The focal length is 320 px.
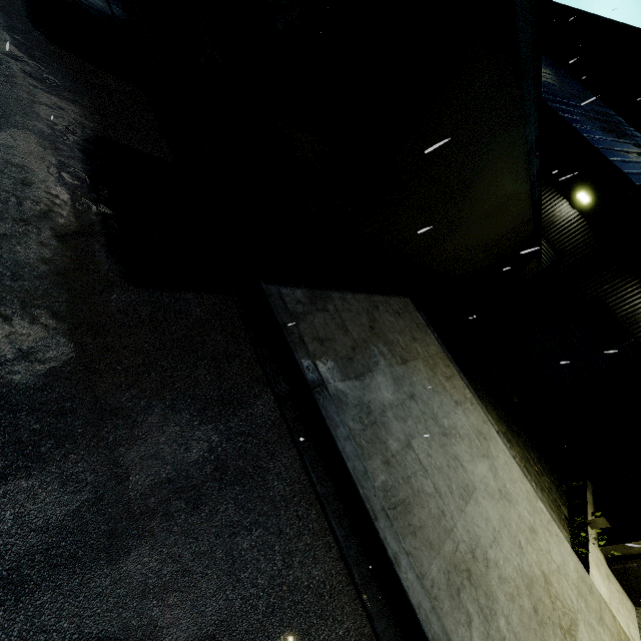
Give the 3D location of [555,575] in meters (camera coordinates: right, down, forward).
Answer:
(4.21, 4.57, 5.74)

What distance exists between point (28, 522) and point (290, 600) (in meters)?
2.21

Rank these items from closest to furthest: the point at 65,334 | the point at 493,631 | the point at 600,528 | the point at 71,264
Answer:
the point at 65,334 < the point at 71,264 < the point at 493,631 < the point at 600,528

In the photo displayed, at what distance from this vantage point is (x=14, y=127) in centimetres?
384

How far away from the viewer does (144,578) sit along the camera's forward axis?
236cm

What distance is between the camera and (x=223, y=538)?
285 centimetres

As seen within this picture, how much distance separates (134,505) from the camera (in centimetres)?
257

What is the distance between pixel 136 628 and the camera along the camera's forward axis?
7.20ft

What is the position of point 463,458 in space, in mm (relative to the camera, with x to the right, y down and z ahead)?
(2641, 2548, 5930)

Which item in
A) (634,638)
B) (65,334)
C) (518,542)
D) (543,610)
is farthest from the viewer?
(634,638)

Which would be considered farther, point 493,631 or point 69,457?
point 493,631

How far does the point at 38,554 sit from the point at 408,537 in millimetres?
3632

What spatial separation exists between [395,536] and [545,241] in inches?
593

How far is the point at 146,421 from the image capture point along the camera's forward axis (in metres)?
2.97

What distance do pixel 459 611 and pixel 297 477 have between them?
99.4 inches

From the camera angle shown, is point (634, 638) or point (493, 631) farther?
point (634, 638)

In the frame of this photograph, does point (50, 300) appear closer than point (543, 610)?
Yes

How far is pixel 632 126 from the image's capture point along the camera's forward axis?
40.0 feet

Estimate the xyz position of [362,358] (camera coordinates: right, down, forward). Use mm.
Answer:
(722, 652, 5566)

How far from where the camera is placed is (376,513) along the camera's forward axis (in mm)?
3781

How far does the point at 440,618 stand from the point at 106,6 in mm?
12795

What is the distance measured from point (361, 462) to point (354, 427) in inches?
18.7

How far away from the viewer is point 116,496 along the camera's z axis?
2523 mm
